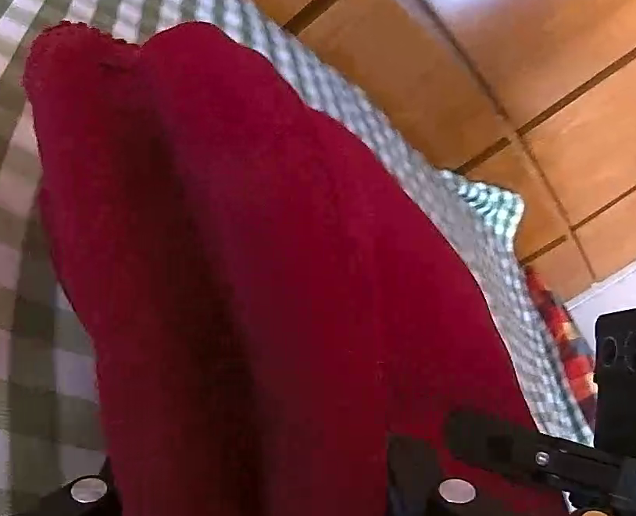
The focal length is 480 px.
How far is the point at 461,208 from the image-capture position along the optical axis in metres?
0.716

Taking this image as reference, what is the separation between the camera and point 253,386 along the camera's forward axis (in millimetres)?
84

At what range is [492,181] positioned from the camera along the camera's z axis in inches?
33.85

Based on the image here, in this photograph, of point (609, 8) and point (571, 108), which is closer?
point (609, 8)

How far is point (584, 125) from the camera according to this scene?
78.0cm

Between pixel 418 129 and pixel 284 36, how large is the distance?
33.7 cm

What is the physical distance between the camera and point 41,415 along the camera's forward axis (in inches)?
3.36

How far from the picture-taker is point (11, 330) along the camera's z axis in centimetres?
9.1

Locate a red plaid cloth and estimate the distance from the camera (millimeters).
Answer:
[560, 325], 811 millimeters

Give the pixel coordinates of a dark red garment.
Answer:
(244, 309)

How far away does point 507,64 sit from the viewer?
0.648m

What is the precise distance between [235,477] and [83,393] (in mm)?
45

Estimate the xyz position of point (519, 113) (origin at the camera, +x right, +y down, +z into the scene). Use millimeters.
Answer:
(337, -242, 734)

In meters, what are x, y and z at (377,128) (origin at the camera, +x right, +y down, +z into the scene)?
(0.069, -0.146, 0.531)

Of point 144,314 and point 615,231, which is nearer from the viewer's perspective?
point 144,314

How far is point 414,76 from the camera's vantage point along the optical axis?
0.641 meters

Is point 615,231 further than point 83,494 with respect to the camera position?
Yes

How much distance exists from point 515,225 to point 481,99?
0.325 m

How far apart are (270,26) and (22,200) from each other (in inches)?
14.94
